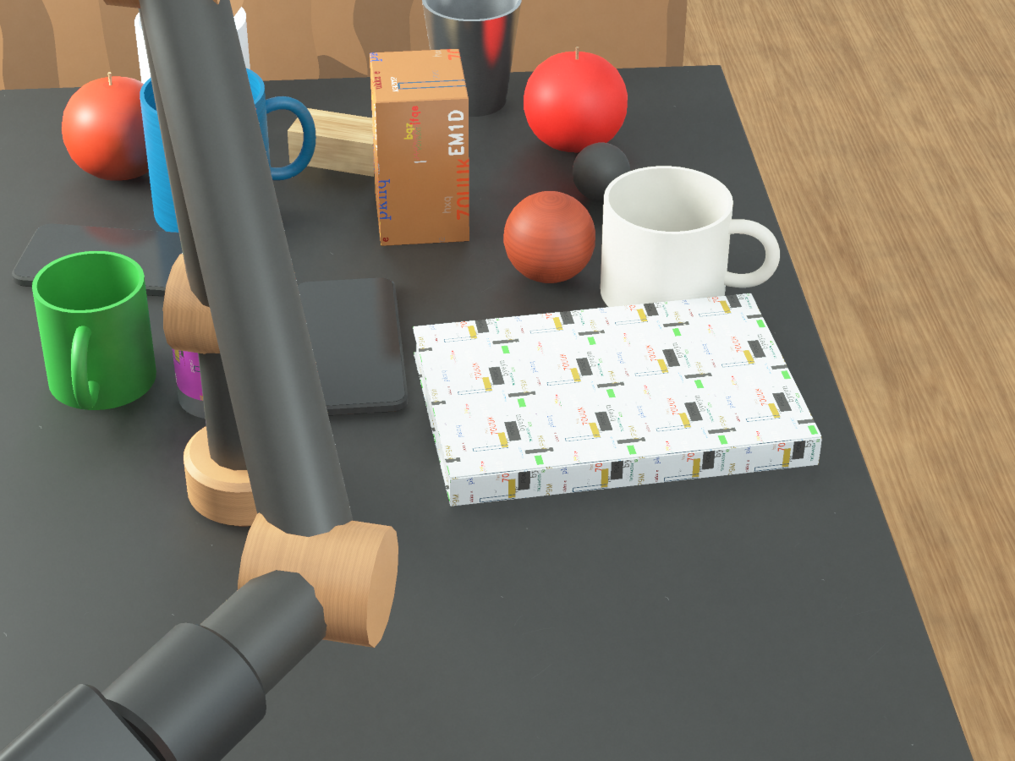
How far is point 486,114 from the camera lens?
162.2cm

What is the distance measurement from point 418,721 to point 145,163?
604 millimetres

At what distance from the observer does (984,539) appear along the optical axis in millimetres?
2129

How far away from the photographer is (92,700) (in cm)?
83.7

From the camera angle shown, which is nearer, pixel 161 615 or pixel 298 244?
pixel 161 615

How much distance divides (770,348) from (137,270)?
429 mm

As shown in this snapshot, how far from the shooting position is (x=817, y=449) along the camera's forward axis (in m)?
1.25

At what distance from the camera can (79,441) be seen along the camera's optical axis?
127.5 centimetres

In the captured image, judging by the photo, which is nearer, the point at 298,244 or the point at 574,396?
the point at 574,396

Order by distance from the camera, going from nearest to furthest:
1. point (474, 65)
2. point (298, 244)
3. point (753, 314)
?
point (753, 314), point (298, 244), point (474, 65)

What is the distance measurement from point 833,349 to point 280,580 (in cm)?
159.0

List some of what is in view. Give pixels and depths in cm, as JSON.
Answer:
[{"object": "block", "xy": [337, 142], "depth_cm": 153.4}]

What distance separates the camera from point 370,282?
141.0 centimetres

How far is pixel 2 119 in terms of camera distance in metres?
1.61

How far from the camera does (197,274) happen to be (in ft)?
3.63

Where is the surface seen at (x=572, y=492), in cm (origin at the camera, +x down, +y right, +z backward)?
(7.1, 4.1, -123.7)

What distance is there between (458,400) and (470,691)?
24.0cm

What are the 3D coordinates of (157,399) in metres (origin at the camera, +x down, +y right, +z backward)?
(0.013, -0.235, -1.311)
